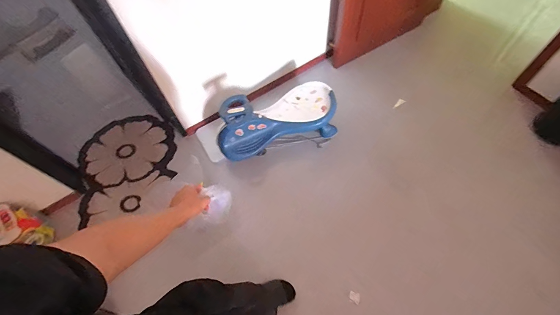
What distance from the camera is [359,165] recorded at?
2.531 metres

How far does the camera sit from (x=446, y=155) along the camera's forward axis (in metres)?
2.144

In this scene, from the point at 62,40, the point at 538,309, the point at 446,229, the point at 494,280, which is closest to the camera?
the point at 538,309

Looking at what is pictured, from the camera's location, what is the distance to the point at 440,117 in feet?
7.242

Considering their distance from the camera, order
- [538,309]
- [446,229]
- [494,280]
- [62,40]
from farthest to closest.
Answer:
[62,40]
[446,229]
[494,280]
[538,309]

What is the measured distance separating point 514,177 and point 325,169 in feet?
4.344

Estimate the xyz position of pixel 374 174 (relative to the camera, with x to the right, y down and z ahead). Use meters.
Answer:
(0.772, 0.140, 2.436)

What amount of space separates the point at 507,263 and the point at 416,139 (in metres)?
0.977

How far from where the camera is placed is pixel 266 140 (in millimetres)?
1584

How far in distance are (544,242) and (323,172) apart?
151.7cm

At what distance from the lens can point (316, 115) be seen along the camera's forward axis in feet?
5.201

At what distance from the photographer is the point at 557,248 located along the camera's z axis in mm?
1613

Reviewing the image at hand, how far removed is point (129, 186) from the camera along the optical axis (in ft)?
5.484

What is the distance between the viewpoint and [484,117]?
196.5cm

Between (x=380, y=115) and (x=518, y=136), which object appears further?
(x=380, y=115)

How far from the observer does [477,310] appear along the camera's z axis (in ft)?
5.591

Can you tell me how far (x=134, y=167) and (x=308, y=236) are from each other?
1.390 meters

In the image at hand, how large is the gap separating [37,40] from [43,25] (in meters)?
0.148

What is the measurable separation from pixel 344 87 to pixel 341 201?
94.8 centimetres

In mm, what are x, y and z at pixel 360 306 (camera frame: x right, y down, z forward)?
(568, 1045, 2091)

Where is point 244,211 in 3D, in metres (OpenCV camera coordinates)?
(-0.270, 0.416, 2.282)

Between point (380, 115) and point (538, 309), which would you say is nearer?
point (538, 309)
